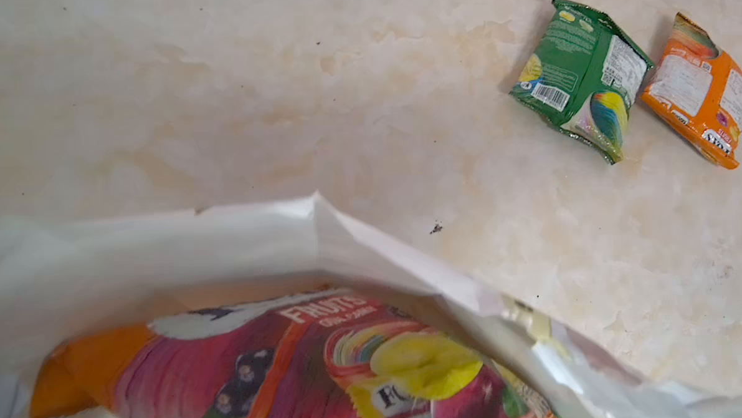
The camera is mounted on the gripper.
Edge to edge, how wide is the green packet located at column 580, row 78, in mm?
123 mm

Find the distance between the orange packet located at column 699, row 89 and the camera. [mm]
481 mm

Range to the green packet located at column 580, row 78, in mm?
433 mm

